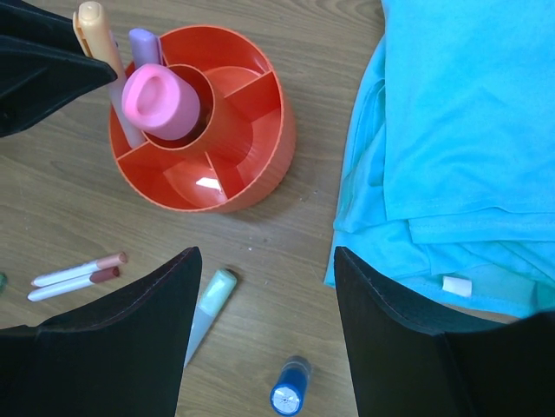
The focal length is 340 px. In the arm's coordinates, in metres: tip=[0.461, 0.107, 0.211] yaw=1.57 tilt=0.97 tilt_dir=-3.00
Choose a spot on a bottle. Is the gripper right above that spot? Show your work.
Bottle: at (290, 388)
Where the gripper would land: (315, 245)
Gap right in the image ≈ -0.017 m
Gap up in the image ≈ -0.116 m
Image right, in the arm's axes = (cos(yaw), sin(yaw)) = (cos(1.57), sin(1.57)) = (0.001, 1.000)
Image up, in the arm's axes = (-sin(yaw), cos(yaw)) = (-1.000, 0.001)
Move = gap right * image right + gap up * image up = -0.017 * (0.001, 1.000) + (-0.116) * (-1.000, 0.001) = (0.116, -0.017) m
Goal = tip + move = (0.461, 0.107) + (0.116, -0.017) = (0.577, 0.090) m
Distance to move = sqrt(0.116^2 + (-0.017)^2) = 0.117 m
Lined up (within 0.02 m)? 0.117 >= 0.02, so no
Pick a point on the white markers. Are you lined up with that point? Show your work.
White markers: at (78, 268)
Where the gripper would land: (315, 245)
Gap right in the image ≈ -0.269 m
Gap up in the image ≈ -0.024 m
Image right, in the arm's axes = (cos(yaw), sin(yaw)) = (cos(1.57), sin(1.57)) = (0.001, 1.000)
Image up, in the arm's axes = (-sin(yaw), cos(yaw)) = (-1.000, 0.001)
Move = gap right * image right + gap up * image up = -0.269 * (0.001, 1.000) + (-0.024) * (-1.000, 0.001) = (0.024, -0.269) m
Goal = tip + move = (0.461, 0.107) + (0.024, -0.269) = (0.485, -0.162) m
Distance to move = sqrt(0.024^2 + (-0.269)^2) = 0.270 m
Lined up (within 0.02 m)? 0.270 >= 0.02, so no
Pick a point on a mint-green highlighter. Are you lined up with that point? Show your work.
Mint-green highlighter: at (210, 300)
Where the gripper would land: (315, 245)
Gap right in the image ≈ -0.105 m
Gap up in the image ≈ -0.053 m
Image right, in the arm's axes = (cos(yaw), sin(yaw)) = (cos(1.57), sin(1.57)) = (0.001, 1.000)
Image up, in the arm's axes = (-sin(yaw), cos(yaw)) = (-1.000, 0.001)
Move = gap right * image right + gap up * image up = -0.105 * (0.001, 1.000) + (-0.053) * (-1.000, 0.001) = (0.053, -0.105) m
Goal = tip + move = (0.461, 0.107) + (0.053, -0.105) = (0.514, 0.002) m
Distance to move = sqrt(0.053^2 + (-0.105)^2) = 0.118 m
Lined up (within 0.02 m)? 0.118 >= 0.02, so no
